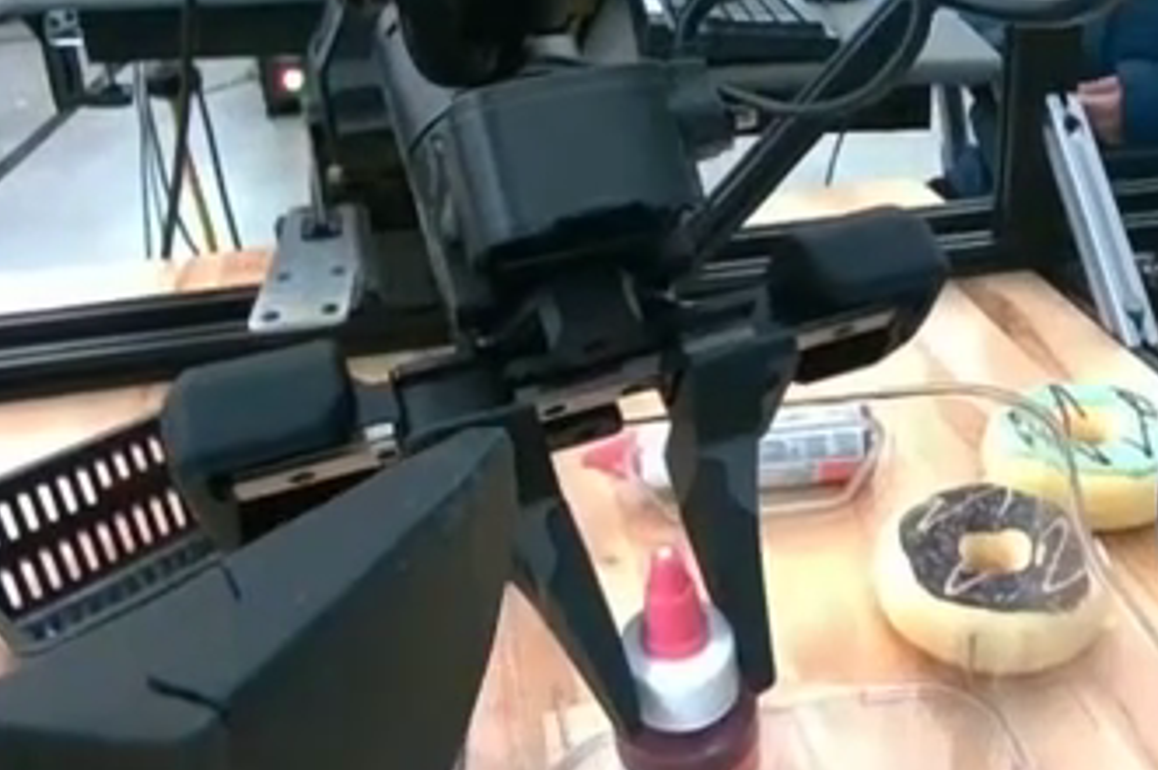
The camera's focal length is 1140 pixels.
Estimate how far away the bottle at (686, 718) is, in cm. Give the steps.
Actual size ≈ 2.7 cm
Edge pixels: (642, 722), (757, 714)
Apparent size = sqrt((757 - 642)^2 + (722 - 714)^2) = 115 px
Distance from the camera = focal length * actual size / apparent size = 1140 * 2.7 / 115 = 26.8 cm
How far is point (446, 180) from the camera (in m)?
0.245
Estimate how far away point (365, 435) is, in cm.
25.8
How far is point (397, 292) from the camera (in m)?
0.600
